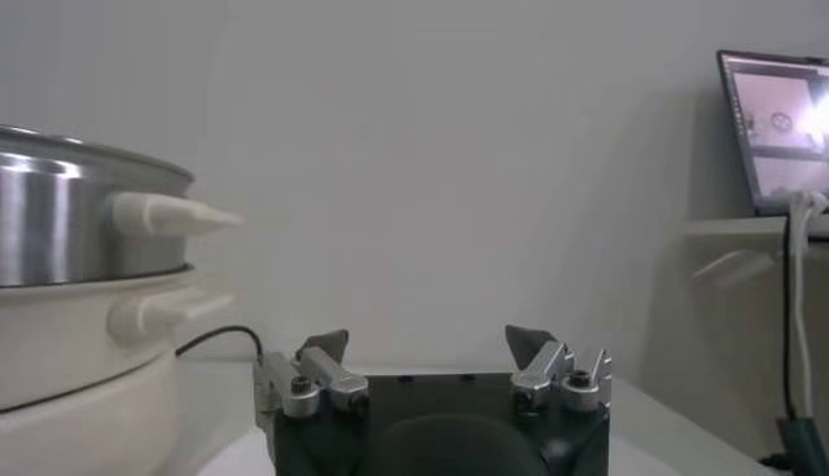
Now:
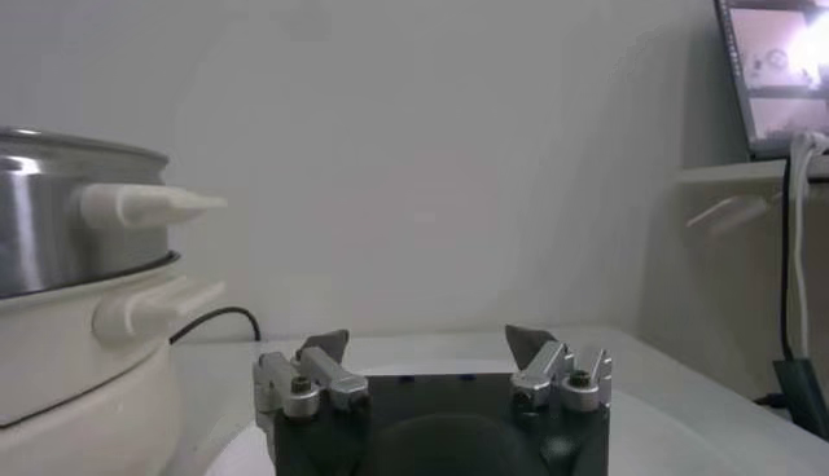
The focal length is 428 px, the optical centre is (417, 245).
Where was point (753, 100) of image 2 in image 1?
[757, 159]
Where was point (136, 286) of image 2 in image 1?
[151, 289]
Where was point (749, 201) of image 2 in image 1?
[754, 256]
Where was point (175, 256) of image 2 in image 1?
[189, 267]
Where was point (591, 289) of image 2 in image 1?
[593, 334]
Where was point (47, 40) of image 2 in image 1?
[97, 65]
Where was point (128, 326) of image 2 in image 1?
[140, 325]
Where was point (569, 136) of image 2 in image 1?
[576, 182]
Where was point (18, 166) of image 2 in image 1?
[62, 170]
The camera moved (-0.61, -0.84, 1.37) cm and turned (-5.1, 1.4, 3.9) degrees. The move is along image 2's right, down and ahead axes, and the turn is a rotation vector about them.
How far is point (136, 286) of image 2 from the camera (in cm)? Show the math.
Match in image 1: (151, 289)
Lens distortion: small
Without the rotation = (151, 289) rotated by (5.1, -1.4, -3.9) degrees = (141, 270)
Parallax in y = 270 - 286 = -16 px
Pixels from centre = 270 - 245 = 25 px
Depth = (focal length * move down - pixels from centre * move ahead) / parallax = (428 * (-0.84) - 25 * 1.37) / (-16) = (-359.52 - 34.25) / (-16) = -393.77 / (-16) = 24.6 cm
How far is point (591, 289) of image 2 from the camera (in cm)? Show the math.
Match in image 1: (593, 334)
Lens distortion: small
Without the rotation = (593, 334) rotated by (5.1, -1.4, -3.9) degrees = (583, 283)
Parallax in x = 583 - 591 = -8 px, too small to triangulate
Estimated depth ≈ 67.0 cm
